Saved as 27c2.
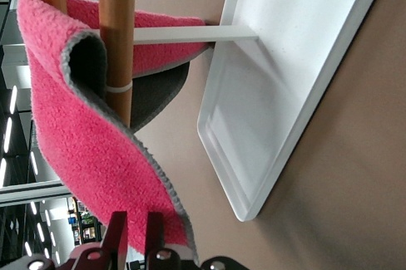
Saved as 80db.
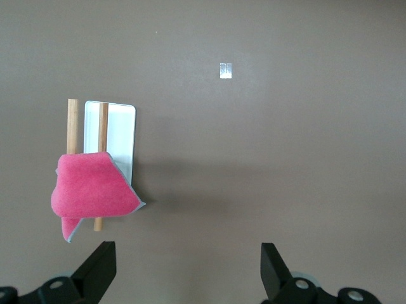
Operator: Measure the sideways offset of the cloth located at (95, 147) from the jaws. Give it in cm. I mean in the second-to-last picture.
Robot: left by 1.9
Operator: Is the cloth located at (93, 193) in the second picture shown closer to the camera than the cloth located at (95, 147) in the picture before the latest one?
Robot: Nope.
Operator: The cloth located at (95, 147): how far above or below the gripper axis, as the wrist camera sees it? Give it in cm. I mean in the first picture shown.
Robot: up by 4.3
